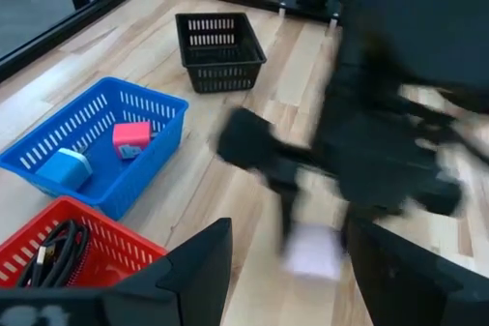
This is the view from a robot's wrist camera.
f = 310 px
Q: As a diptych made by cutting this image in two, which panel omits the pink cube at x=131, y=138, left or right?
[A] right [B] left
A: A
Q: If you pull the pink cube at x=131, y=138 toward the centre of the photo, on which side of it are you, right or left?
[A] right [B] left
A: A
